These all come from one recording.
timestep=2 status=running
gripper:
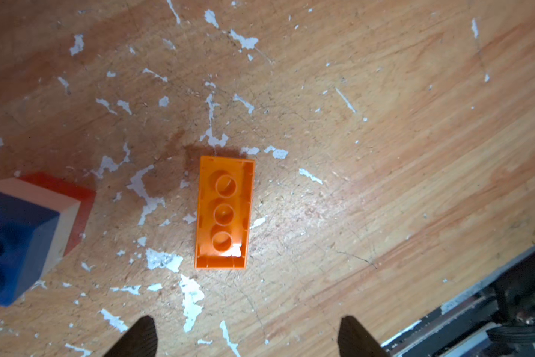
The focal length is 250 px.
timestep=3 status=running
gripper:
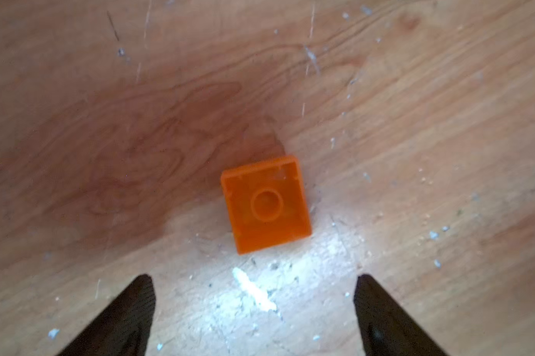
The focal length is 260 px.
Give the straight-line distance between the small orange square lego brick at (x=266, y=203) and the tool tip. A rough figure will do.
3 cm.
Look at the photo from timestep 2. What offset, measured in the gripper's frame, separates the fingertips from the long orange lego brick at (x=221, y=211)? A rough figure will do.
Left: 1 cm, up: 1 cm, forward: 7 cm.
